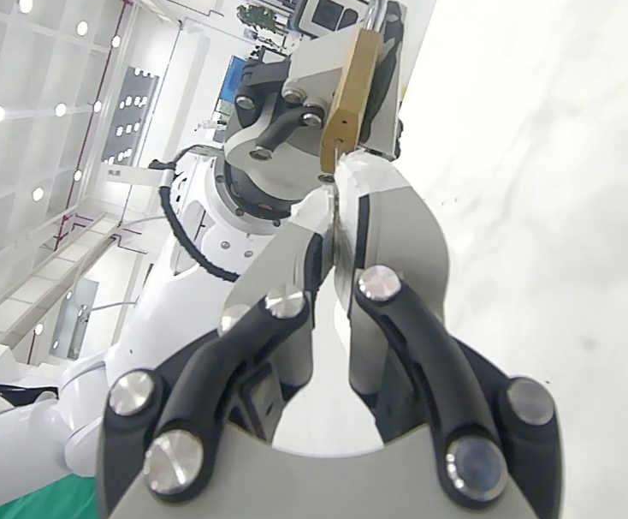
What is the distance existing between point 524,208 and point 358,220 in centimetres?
25.1

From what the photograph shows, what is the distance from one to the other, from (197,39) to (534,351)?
754.0 centimetres

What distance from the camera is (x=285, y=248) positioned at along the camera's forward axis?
0.102m

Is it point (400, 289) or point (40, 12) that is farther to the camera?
point (40, 12)

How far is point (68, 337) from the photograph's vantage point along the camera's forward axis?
698.1 centimetres

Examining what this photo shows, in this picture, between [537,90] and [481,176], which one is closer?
[537,90]

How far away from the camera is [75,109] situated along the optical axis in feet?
22.196

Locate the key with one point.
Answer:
(334, 218)

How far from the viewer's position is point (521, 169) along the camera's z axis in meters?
0.308

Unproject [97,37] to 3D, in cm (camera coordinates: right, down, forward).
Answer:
(-374.3, -381.1, 647.5)

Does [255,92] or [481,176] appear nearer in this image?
[255,92]

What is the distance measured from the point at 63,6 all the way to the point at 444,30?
735.2cm

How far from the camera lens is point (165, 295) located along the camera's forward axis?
35.0cm

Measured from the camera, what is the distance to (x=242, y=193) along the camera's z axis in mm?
257

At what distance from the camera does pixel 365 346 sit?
96mm

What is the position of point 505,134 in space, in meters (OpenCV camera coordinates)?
(0.165, -0.105, 0.335)

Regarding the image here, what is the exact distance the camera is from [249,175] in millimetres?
217

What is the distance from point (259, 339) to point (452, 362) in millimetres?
35
